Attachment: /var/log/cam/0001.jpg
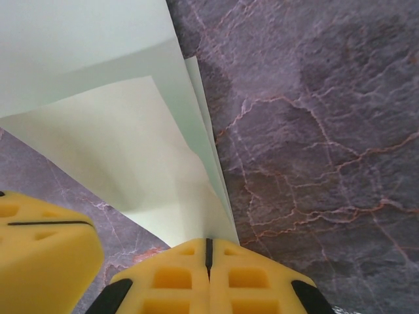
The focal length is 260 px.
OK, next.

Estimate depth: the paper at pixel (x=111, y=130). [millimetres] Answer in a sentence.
Looking through the camera, the paper at pixel (x=111, y=130) is about 96 mm away.
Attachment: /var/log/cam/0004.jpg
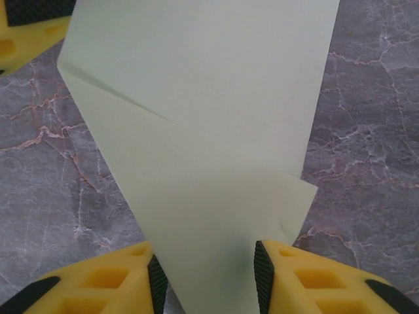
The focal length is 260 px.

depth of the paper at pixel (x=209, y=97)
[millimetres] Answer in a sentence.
The distance from the camera to the paper at pixel (x=209, y=97) is 114 mm.
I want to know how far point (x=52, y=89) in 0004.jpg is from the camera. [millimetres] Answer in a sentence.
Along the camera's viewing axis, point (x=52, y=89) in 0004.jpg is 132 mm out.
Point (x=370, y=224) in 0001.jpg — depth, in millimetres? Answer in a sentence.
Relative to the camera, point (x=370, y=224) in 0001.jpg sits at a depth of 68 mm.
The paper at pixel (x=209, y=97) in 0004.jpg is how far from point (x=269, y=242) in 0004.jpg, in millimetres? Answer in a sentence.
The real-world distance between point (x=269, y=242) in 0004.jpg and the paper at pixel (x=209, y=97) in 0004.jpg is approximately 65 mm.
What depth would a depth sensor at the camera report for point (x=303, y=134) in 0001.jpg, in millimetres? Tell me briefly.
Point (x=303, y=134) in 0001.jpg lies at roughly 69 mm from the camera.
